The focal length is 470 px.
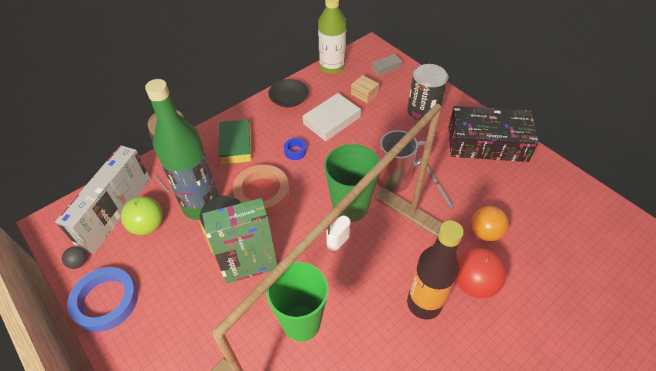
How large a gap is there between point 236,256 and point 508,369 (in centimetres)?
46.4

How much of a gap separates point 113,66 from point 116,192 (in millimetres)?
1977

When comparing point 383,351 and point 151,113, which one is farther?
point 151,113

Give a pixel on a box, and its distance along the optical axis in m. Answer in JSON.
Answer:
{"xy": [331, 117], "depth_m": 1.041}

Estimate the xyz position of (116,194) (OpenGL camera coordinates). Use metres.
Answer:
(-0.393, -0.017, -0.880)

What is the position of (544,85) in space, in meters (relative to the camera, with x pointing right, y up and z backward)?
(1.119, 0.518, -2.450)

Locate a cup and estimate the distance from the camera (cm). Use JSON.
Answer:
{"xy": [350, 172], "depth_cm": 69.7}

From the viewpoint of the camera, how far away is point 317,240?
34.68 inches

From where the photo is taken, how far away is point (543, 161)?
3.258 feet

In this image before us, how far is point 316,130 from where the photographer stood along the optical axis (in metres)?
1.034

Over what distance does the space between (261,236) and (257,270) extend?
0.108 meters

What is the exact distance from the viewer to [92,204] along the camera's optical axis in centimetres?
82.5

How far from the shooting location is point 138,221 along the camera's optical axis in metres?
0.844

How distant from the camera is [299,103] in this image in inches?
42.37

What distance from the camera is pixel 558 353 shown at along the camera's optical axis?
2.465 feet

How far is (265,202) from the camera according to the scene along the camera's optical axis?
2.969 feet

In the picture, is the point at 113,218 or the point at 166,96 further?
the point at 113,218

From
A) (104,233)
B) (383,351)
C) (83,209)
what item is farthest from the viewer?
(104,233)

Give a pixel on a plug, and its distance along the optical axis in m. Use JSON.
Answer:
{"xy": [338, 233], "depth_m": 0.598}

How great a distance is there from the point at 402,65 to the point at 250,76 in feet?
4.841
